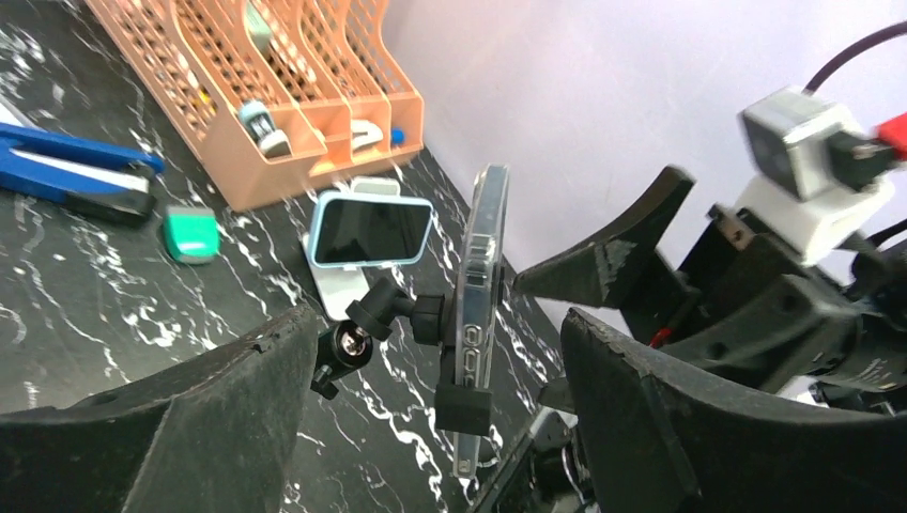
(1) Does the phone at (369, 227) show up to the right of the hand in the frame?
Solution: No
(2) For the phone, the stationary target, which direction must the blue stapler be moved horizontally in the image?
Solution: Right
(3) Can you tell me if the white stand at (341, 283) is right or left of the blue stapler in this shot?
Solution: Right
(4) From the white stand at (341, 283), is the blue stapler down or up in the frame?
Solution: Up
(5) Would a 10 centimetres advance of the gripper leave its fingertips short of the spot where they're even with the phone?
Solution: Yes
(6) Would moving the gripper ahead by 10 centimetres carry its fingertips past the white stand at (341, 283)?
Solution: No
